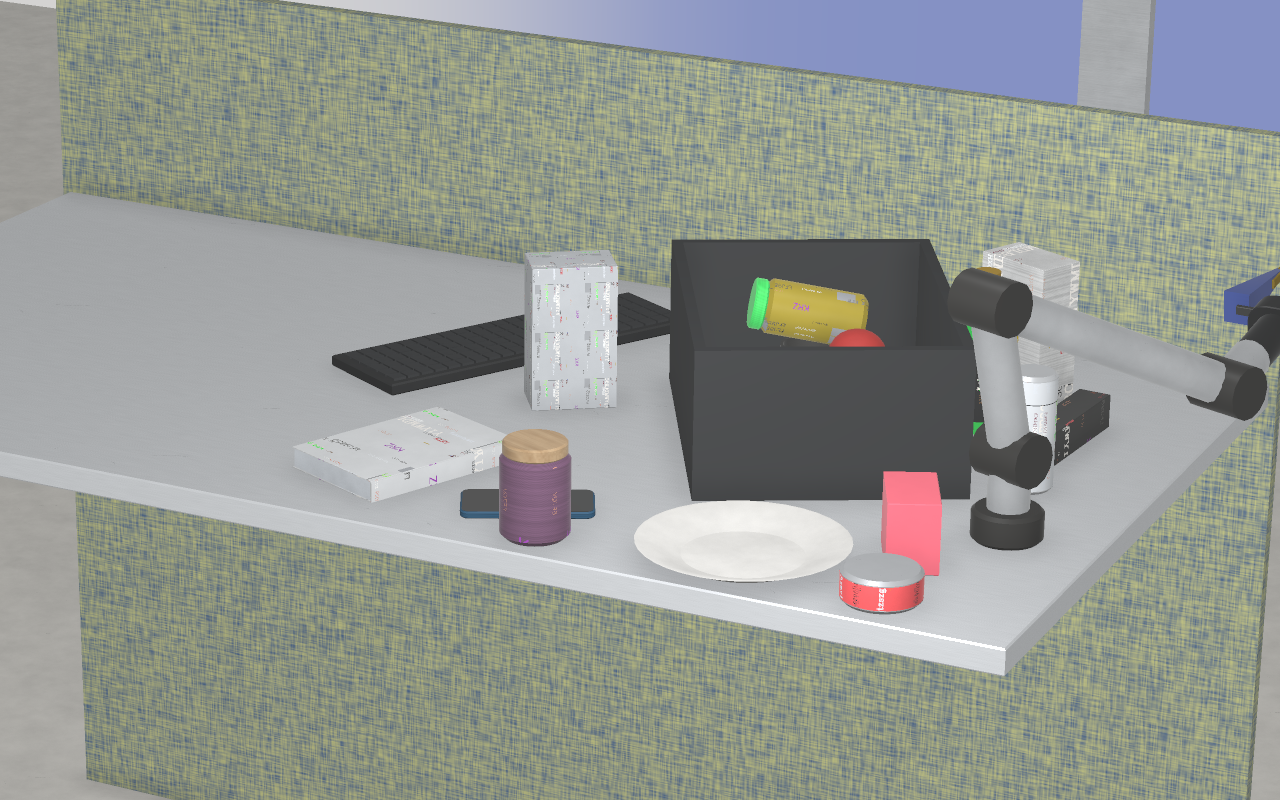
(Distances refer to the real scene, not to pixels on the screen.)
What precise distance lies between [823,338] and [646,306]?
16.89 inches

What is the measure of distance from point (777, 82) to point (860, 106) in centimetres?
11.1

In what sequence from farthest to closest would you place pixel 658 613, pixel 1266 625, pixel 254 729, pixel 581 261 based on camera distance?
pixel 1266 625
pixel 254 729
pixel 658 613
pixel 581 261

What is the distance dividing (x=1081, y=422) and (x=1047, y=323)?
0.38 metres

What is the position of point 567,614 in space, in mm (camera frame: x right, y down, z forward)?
(-96, 283, 4883)

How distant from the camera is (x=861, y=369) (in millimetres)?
3925

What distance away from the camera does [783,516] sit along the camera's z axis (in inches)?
153.00

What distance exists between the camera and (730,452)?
3.95 m

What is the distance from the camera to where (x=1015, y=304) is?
373.5cm

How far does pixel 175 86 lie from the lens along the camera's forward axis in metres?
4.91

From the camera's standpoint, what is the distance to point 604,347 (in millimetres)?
4215

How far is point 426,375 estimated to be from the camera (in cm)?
429.6

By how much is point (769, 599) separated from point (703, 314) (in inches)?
26.27

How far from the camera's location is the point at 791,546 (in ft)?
12.58

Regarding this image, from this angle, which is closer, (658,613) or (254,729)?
(658,613)

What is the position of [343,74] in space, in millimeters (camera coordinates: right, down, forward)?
(-383, -421, 4786)

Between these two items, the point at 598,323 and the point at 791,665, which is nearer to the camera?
the point at 598,323
